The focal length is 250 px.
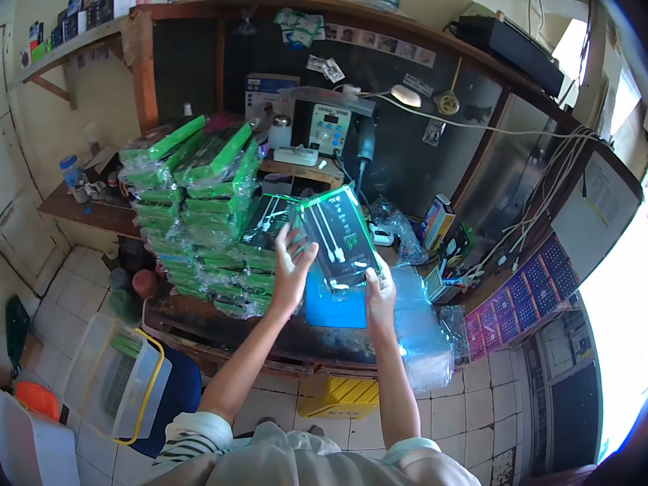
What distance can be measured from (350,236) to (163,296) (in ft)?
1.720

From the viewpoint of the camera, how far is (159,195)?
0.370 metres

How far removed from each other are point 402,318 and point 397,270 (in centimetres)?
15.3

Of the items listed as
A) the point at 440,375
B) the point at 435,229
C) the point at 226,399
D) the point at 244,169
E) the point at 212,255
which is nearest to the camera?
the point at 226,399

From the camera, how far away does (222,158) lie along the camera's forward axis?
363mm

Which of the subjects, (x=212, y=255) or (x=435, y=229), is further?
(x=435, y=229)

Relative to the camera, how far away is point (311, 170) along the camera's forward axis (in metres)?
0.527

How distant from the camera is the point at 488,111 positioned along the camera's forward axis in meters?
0.585

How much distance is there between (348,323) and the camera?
0.629 m

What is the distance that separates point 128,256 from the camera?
116.0 centimetres

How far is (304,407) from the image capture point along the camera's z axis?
999 millimetres

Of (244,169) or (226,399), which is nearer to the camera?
(226,399)

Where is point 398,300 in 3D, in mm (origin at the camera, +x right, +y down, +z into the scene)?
(221, 171, 701)

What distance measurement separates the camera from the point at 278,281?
1.220 feet

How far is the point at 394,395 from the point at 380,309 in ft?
0.507

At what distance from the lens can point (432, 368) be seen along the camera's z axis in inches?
22.07

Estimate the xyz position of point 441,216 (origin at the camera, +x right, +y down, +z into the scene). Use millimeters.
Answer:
(403, -86, 778)

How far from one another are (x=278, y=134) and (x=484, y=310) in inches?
28.60

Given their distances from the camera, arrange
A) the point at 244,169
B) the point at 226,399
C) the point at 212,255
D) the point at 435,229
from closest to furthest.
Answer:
the point at 226,399
the point at 244,169
the point at 212,255
the point at 435,229

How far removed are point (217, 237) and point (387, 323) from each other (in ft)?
1.084

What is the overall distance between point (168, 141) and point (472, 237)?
85.8 cm

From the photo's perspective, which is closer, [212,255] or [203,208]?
[203,208]

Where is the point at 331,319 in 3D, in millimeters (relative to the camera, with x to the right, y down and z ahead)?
(23, 199, 629)
